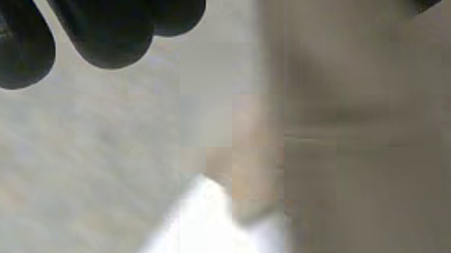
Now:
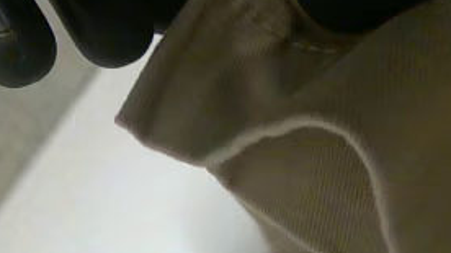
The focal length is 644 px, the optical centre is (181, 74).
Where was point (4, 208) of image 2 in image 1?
out of view
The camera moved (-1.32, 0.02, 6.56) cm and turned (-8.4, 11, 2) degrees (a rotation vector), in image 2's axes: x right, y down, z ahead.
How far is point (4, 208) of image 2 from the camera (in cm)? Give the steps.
Match in image 1: out of view, so can't triangulate
Depth ≈ 52.7 cm
